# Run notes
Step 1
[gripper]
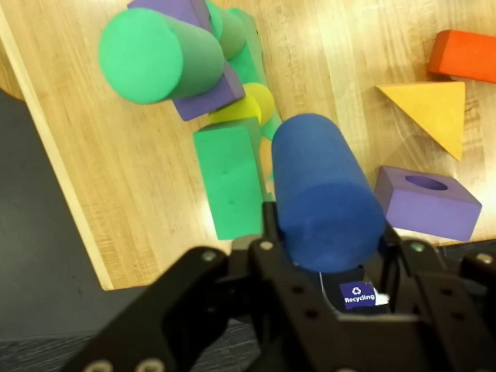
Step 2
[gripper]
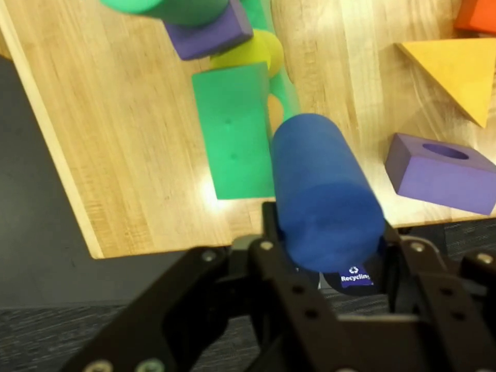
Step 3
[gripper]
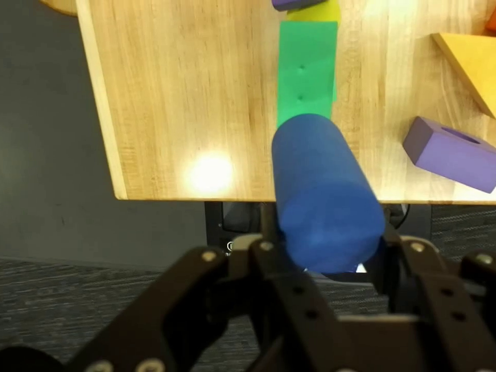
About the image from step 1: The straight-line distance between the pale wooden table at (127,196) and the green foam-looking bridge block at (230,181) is 28 centimetres.
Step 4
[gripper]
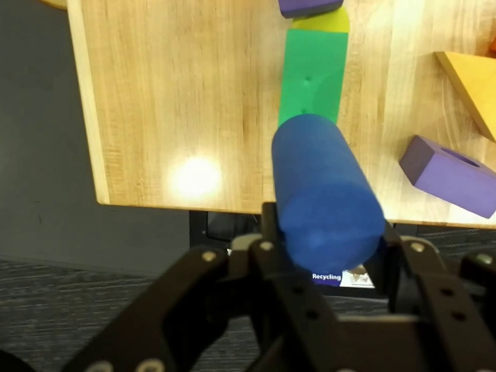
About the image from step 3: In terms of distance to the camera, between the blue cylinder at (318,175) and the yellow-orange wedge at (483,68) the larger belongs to the yellow-orange wedge.
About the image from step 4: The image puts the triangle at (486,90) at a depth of 35 centimetres.
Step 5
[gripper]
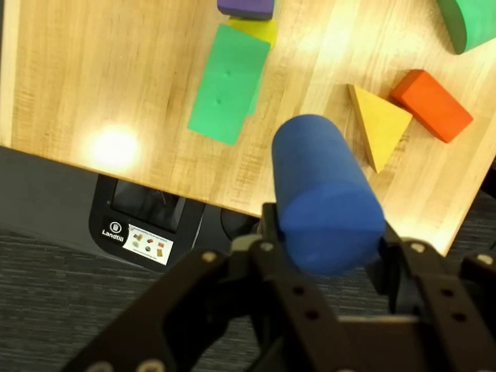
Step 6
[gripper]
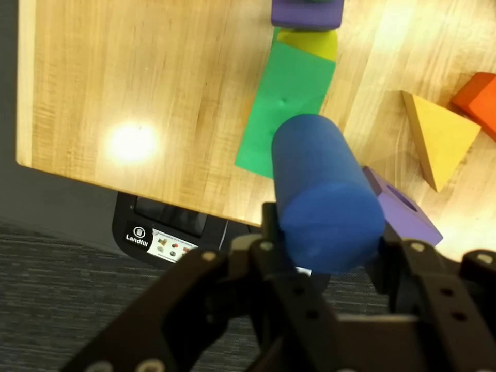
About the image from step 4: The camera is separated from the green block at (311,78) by 23 centimetres.
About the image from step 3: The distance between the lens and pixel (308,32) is 24 centimetres.
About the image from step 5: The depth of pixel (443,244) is 49 centimetres.
